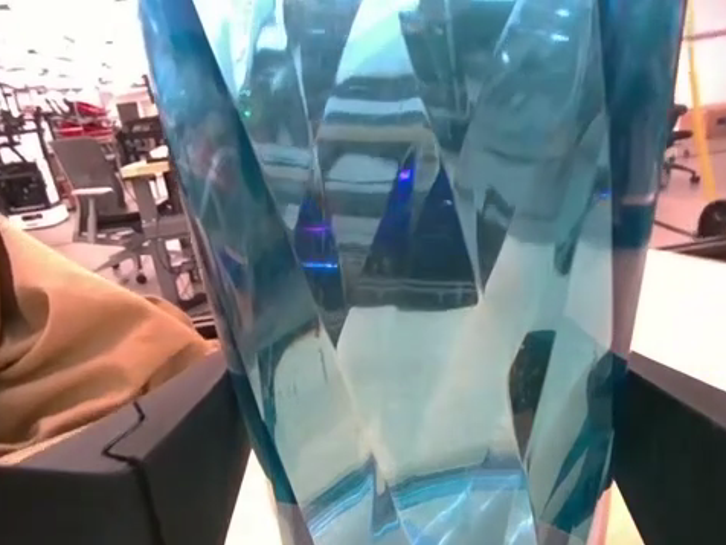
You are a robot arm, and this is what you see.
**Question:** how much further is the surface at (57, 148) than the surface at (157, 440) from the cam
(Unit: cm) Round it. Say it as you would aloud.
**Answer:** Three hundred twenty-six centimetres.

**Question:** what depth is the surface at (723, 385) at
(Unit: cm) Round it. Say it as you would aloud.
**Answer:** Twenty centimetres.

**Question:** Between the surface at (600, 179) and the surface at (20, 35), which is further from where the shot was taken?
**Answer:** The surface at (20, 35).

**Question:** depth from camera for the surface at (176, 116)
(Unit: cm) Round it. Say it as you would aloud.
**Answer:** Six centimetres.

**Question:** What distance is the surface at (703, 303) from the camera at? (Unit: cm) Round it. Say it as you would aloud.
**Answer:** Twenty-seven centimetres.

